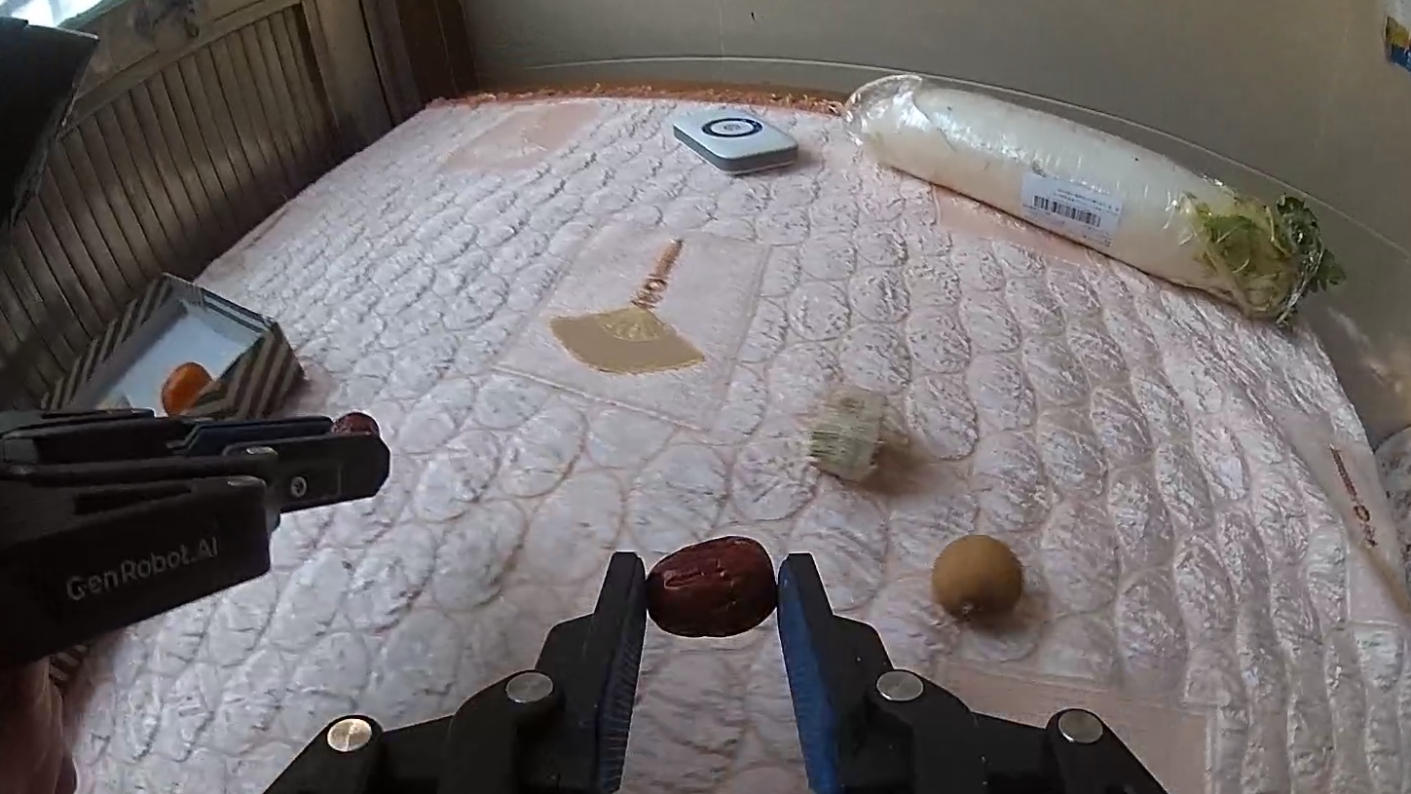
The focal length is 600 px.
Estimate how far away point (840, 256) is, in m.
0.295
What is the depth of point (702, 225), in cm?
32.5
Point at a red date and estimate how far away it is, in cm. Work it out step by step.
Position in the image: (711, 587)
Endpoints: (701, 542), (720, 637)
Size in the image = sqrt((720 - 701)**2 + (637 - 542)**2) = 97 px
True size ~ 2.0 cm
Distance = focal length * true size / size in the image = 600 * 2.0 / 97 = 12.4 cm
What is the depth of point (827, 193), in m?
0.346
